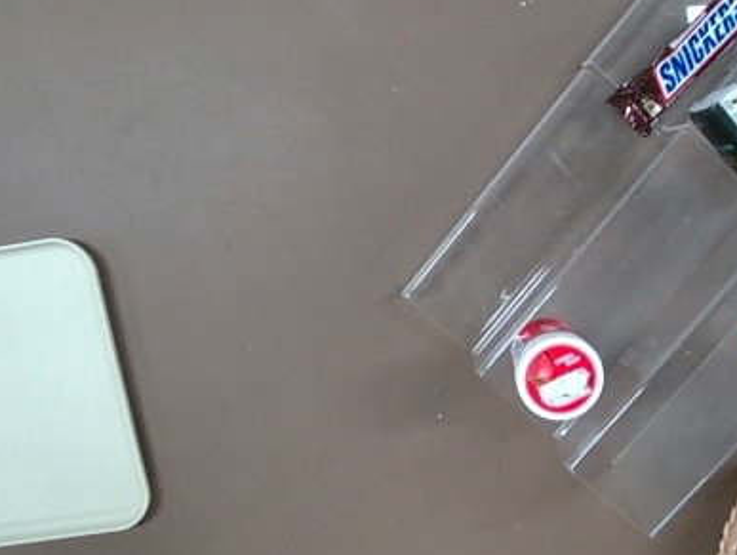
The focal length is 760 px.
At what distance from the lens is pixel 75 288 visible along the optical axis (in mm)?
654

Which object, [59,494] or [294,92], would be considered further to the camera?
[59,494]

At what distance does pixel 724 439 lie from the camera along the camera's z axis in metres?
0.567

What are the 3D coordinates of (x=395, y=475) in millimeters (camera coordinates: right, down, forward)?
(22, 170, 639)

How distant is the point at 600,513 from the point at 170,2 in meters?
0.539

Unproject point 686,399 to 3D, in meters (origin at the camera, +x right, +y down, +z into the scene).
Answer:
(0.260, 0.099, 0.589)

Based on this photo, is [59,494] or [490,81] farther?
[59,494]

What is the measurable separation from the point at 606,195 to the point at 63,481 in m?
0.518

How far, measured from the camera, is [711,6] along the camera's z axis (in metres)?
0.477

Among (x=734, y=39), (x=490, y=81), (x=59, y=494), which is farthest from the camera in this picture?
(x=59, y=494)

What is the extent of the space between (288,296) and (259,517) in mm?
198

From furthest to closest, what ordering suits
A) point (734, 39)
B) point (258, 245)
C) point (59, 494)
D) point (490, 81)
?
point (59, 494)
point (258, 245)
point (490, 81)
point (734, 39)

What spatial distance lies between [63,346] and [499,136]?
398mm

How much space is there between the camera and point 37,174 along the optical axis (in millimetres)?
649

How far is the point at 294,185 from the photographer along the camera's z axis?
0.622m

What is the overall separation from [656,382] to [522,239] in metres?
0.161

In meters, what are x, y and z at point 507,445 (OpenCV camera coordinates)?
(0.117, 0.142, 0.623)

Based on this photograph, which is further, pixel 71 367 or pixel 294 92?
pixel 71 367

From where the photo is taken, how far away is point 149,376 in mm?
659

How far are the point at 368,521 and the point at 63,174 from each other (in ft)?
1.239

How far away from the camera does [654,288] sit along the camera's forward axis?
1.937ft

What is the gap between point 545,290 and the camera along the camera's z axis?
59.9 cm

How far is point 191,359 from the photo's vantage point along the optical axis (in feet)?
2.139
